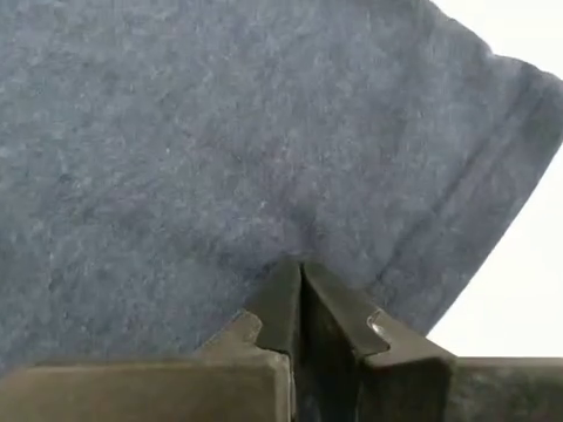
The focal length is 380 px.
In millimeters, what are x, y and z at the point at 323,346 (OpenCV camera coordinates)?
(9, 28, 80)

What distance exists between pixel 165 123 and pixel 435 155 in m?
0.085

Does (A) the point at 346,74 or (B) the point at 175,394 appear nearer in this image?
(B) the point at 175,394

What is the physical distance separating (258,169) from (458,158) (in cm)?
6.3

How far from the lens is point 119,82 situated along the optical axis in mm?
119

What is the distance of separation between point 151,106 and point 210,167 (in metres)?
0.028

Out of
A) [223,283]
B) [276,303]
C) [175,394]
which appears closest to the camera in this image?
[175,394]

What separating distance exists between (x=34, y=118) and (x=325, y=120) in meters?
0.091

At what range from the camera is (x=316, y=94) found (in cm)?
12.2

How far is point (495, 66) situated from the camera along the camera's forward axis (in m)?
0.125

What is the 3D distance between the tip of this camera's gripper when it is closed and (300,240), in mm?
12

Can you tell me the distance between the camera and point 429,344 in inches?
2.48

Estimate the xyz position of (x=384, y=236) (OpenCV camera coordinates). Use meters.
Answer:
(0.031, 0.008, 0.116)

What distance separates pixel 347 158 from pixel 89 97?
0.084 meters

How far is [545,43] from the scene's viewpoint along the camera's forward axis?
0.125 metres

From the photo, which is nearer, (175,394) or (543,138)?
(175,394)

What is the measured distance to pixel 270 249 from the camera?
11.4cm

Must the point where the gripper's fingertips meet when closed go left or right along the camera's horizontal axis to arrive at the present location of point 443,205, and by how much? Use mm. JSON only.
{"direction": "right", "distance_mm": 45}

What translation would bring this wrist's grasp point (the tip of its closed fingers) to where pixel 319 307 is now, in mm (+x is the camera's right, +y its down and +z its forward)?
(3, 0, -29)

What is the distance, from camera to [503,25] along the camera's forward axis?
125 millimetres

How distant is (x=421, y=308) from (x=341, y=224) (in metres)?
0.034

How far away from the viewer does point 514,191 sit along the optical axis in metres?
0.120

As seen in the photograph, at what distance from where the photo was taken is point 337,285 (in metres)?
0.088

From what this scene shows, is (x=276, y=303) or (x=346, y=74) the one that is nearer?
(x=276, y=303)

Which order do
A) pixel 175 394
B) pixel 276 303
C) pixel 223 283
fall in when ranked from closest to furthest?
pixel 175 394
pixel 276 303
pixel 223 283

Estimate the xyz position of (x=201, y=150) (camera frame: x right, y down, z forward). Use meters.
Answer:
(-0.025, -0.019, 0.118)
